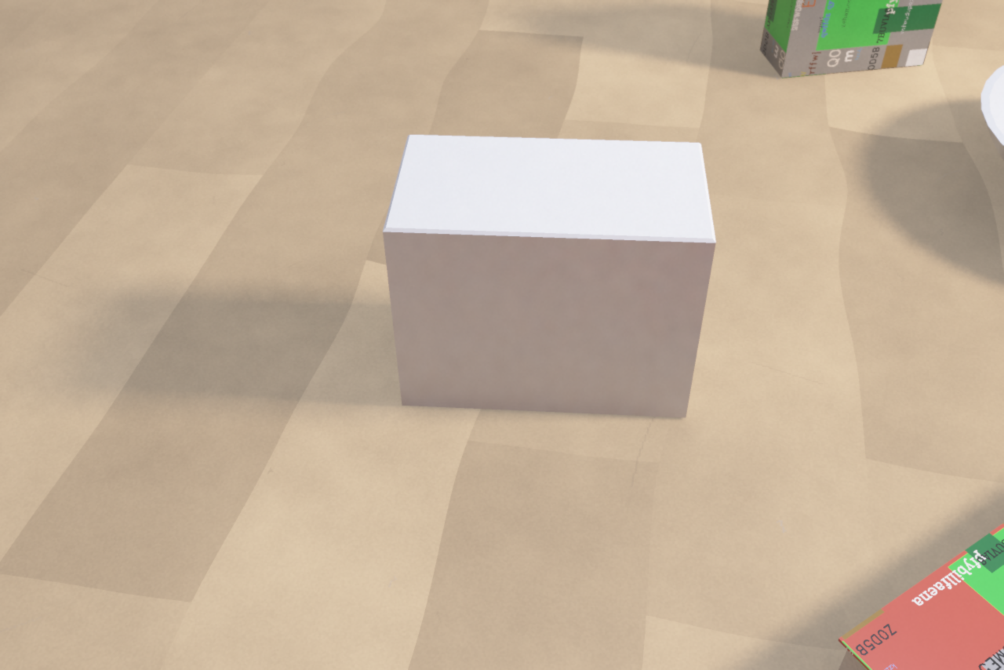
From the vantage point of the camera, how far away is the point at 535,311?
0.271 metres

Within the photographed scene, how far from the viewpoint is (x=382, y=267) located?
13.83 inches

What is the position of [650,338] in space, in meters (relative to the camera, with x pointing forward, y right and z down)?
(0.275, 0.041, 0.001)

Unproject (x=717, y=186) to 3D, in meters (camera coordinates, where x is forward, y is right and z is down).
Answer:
(0.387, 0.084, -0.058)

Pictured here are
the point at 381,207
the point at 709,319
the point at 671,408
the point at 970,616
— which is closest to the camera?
the point at 970,616

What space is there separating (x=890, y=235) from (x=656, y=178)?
13.5 centimetres

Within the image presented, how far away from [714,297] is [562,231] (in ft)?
0.335

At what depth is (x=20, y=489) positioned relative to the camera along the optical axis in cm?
27.9

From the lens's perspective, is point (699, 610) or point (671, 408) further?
point (671, 408)

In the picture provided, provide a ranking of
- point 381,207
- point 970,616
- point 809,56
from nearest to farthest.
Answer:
1. point 970,616
2. point 381,207
3. point 809,56

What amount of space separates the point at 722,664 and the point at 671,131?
9.67 inches

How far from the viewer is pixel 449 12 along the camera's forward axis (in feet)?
1.659

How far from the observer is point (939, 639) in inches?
8.49

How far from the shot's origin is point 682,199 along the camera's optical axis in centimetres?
26.4

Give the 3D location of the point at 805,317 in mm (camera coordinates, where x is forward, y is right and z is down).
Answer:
(330, 101, -6)

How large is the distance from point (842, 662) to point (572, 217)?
12.5 cm

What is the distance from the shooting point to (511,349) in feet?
0.924

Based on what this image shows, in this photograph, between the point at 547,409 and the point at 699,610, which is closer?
the point at 699,610

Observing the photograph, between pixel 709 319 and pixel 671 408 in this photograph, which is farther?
pixel 709 319

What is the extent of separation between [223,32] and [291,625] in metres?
0.342

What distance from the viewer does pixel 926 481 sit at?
0.278m

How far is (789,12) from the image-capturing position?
0.434 meters

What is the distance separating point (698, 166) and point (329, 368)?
12.9 centimetres
